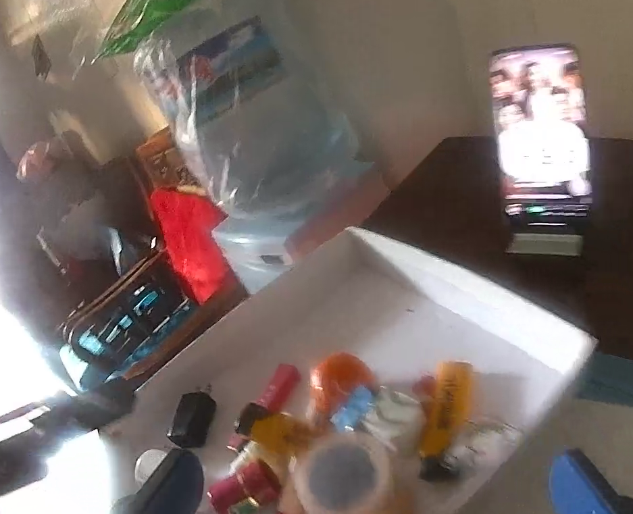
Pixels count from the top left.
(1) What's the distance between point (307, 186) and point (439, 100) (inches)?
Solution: About 9.8 in, straight-line.
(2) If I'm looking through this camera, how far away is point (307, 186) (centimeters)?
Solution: Somewhere near 65.8 cm.
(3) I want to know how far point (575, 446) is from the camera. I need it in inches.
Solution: Estimated at 6.9 in.
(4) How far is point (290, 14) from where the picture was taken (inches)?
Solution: Close to 26.4 in.
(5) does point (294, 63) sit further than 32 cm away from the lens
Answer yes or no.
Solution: yes
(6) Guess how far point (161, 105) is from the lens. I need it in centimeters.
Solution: The depth is 62.9 cm.
